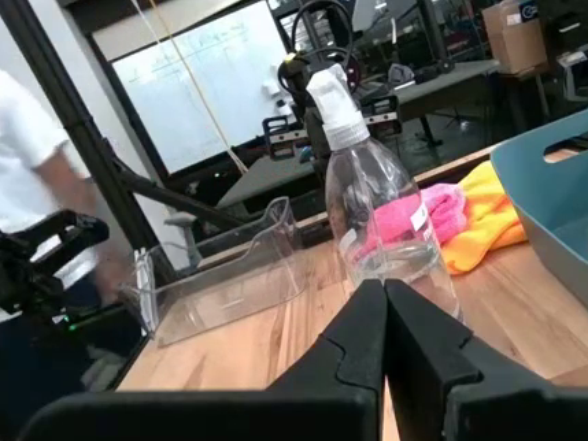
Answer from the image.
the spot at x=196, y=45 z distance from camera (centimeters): 345.2
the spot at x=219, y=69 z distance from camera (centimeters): 347.0
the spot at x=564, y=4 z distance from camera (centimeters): 193.1
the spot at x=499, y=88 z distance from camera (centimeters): 249.1
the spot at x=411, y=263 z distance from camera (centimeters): 33.6
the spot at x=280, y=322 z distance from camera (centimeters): 56.1
